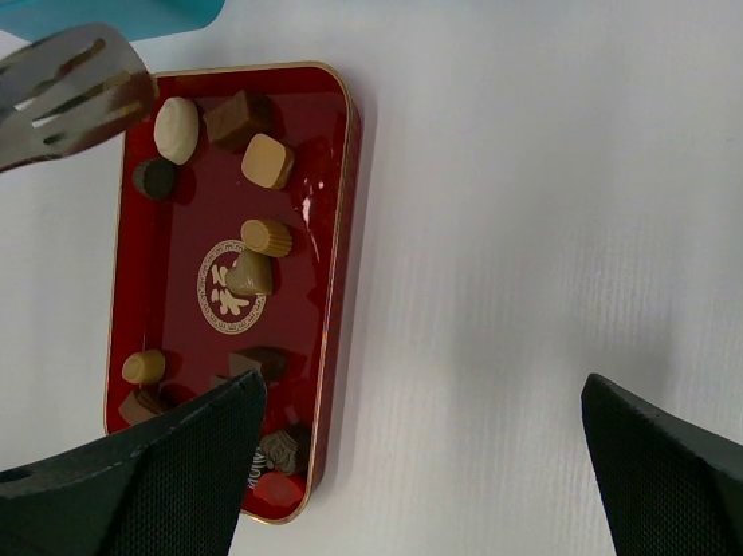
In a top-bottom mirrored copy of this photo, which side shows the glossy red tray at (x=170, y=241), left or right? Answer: left
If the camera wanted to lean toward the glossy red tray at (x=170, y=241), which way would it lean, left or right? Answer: left
